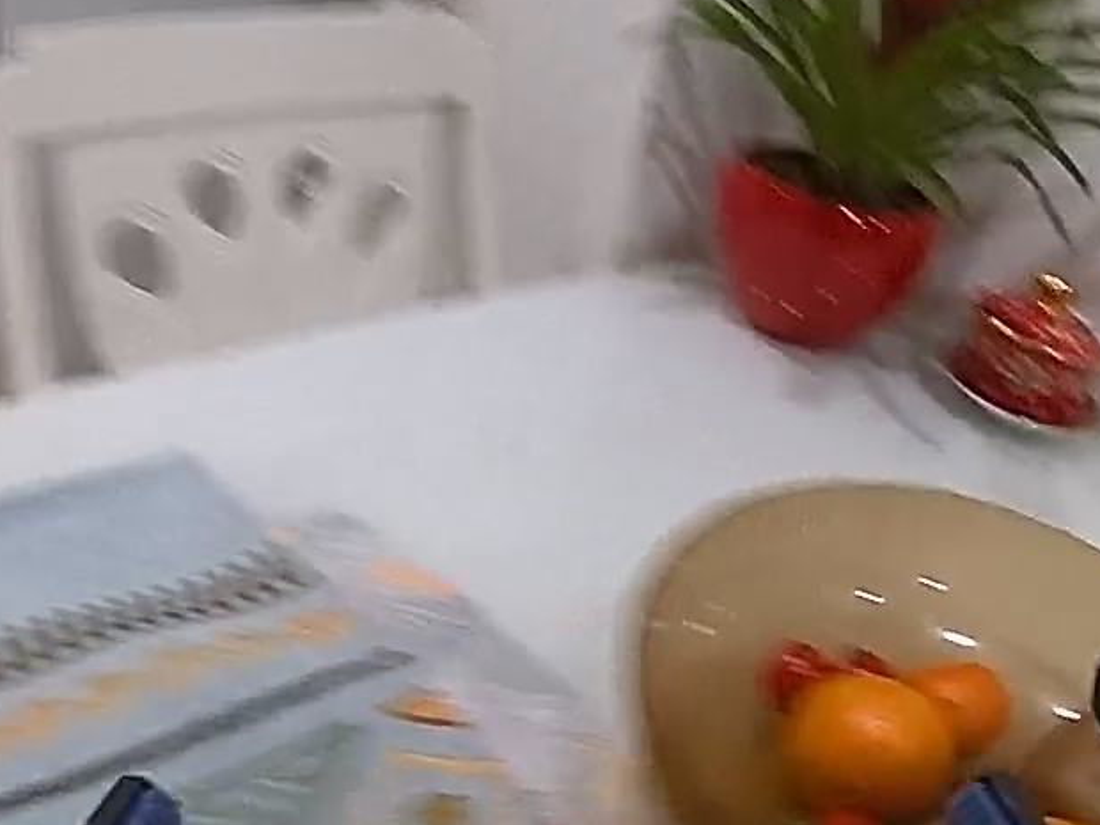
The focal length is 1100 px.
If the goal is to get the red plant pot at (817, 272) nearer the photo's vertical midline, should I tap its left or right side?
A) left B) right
B)
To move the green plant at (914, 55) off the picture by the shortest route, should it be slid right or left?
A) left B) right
B)
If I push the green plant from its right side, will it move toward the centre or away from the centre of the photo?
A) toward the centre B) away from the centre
A)
